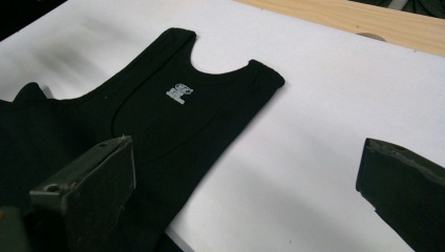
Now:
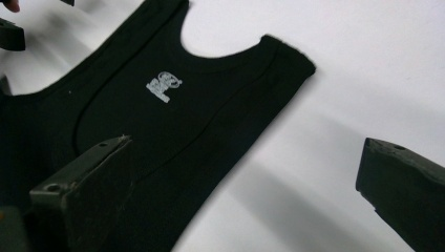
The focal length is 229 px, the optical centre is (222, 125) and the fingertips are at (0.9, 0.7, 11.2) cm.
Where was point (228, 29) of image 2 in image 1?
[225, 55]
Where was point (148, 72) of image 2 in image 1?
[167, 84]
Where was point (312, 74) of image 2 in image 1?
[282, 85]
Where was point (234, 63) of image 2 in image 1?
[230, 78]
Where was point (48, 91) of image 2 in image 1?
[88, 97]
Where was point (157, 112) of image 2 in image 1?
[176, 111]
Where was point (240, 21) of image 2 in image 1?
[234, 50]
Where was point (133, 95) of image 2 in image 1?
[156, 99]
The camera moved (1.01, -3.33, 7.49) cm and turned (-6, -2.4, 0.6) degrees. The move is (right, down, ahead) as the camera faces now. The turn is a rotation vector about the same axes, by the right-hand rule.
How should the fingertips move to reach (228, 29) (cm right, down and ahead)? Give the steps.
Same point in image 1: (225, 55)
Lens distortion: small
With the camera's turn undone = (225, 55) rotated by (6, 2.4, -0.6) degrees = (234, 28)
Disparity in x = 234 − 228 = 6 px, too small to triangulate
Estimated depth ≈ 21.1 cm
Right of the camera = (x − centre x) × depth / focal length = (228 − 222) × 21.1 / 229 = 0.6 cm
Down from the camera = (y − centre y) × depth / focal length = (29 − 125) × 21.1 / 229 = -8.8 cm
Offset = (right, down, depth) − fingertips = (0.6, -8.8, 21.1) − (0.9, 0.7, 11.2) = (-0.3, -9.5, 9.9) cm
Between the fingers? no
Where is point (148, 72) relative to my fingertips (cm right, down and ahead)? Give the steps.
Same point in image 1: (167, 84)
Lens distortion: small
With the camera's turn undone = (167, 84) rotated by (6, 2.4, -0.6) degrees = (175, 60)
Disparity in x = 175 − 148 = 27 px
Pixels from centre = 175 − 222 = -47 px
Depth = (focal length × move right − pixels from centre × move ahead) / disparity = (229 × 1.01 − (-47) × 7.49) / 27 = (231.29 − (-352.03)) / 27 = 583.32 / 27 = 21.6 cm
Right of the camera = (x − centre x) × depth / focal length = (148 − 222) × 21.6 / 229 = -7.0 cm
Down from the camera = (y − centre y) × depth / focal length = (72 − 125) × 21.6 / 229 = -5.0 cm
Offset = (right, down, depth) − fingertips = (-7.0, -5.0, 21.6) − (0.9, 0.7, 11.2) = (-7.9, -5.7, 10.4) cm
Between the fingers? no
